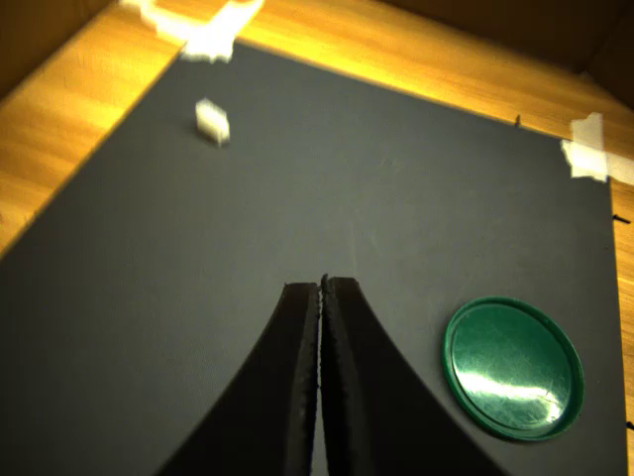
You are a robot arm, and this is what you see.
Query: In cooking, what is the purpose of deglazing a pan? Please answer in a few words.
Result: To loosen browned bits for flavor.
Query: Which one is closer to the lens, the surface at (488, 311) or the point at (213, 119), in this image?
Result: the surface at (488, 311)
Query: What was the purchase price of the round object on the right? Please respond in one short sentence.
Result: Its purchase price cannot be determined from the photo.
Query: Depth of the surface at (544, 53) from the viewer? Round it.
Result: 56 centimetres
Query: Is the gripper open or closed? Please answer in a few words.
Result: Closed, or very nearly so.
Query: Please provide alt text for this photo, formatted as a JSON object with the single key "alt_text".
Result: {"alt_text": "A view past dark gripper fingers of a black mat taped to a wooden surface, with a round green dish-like object and a small white object on it."}
